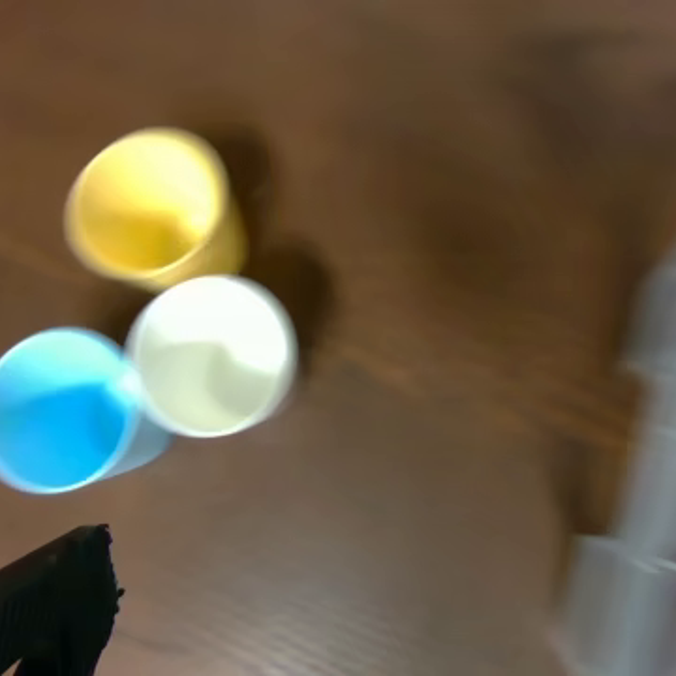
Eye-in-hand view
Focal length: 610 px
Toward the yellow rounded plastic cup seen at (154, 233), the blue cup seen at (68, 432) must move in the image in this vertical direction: up.
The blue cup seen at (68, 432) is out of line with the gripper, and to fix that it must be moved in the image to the right.
